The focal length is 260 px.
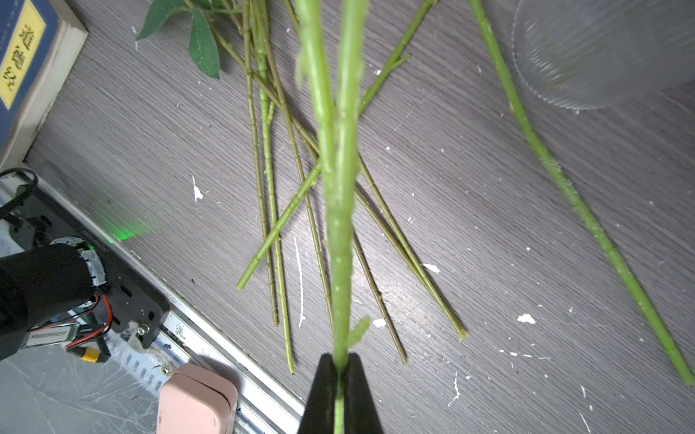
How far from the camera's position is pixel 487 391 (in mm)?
210

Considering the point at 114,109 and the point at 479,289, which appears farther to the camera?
the point at 114,109

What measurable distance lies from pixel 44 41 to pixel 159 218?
16.0 cm

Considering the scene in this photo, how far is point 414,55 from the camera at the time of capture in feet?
0.57

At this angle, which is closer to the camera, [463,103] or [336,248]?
[336,248]

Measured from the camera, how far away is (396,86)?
0.18 metres

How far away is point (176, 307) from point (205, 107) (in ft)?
0.61

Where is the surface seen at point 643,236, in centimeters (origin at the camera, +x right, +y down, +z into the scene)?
(18.3, 1.1, 16.8)

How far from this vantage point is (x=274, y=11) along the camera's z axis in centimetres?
18.4

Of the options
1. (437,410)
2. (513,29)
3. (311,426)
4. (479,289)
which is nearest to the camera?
(311,426)

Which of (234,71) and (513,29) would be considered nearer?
(513,29)

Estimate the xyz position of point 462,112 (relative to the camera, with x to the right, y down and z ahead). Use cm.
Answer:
(7.5, -6.4, 17.4)

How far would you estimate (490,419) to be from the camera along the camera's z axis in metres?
0.21

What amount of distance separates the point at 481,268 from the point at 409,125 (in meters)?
0.11

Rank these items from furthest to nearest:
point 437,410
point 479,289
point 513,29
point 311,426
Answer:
point 437,410
point 479,289
point 513,29
point 311,426

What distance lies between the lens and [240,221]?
8.87 inches

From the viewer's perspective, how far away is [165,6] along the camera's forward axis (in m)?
0.19

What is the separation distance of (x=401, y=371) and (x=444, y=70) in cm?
21.9

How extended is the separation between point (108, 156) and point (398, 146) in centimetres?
26.8

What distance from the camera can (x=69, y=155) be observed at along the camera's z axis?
0.25m

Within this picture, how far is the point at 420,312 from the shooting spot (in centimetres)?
20.9

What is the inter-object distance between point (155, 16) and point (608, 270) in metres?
0.36

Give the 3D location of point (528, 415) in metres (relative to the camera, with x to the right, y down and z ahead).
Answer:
(0.141, 0.144, 0.207)
